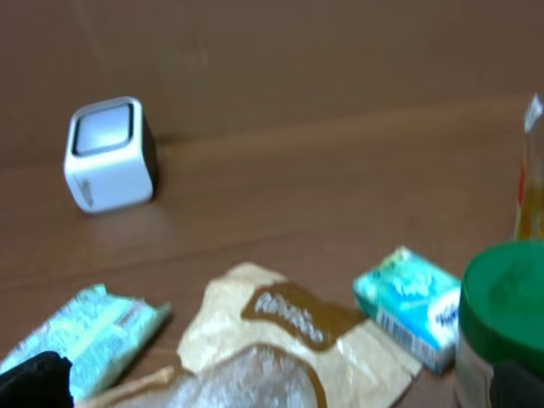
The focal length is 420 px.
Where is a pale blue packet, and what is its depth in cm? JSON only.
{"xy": [408, 293], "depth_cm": 26.7}
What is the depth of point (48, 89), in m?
0.601
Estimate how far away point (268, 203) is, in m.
0.435
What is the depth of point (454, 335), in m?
0.237
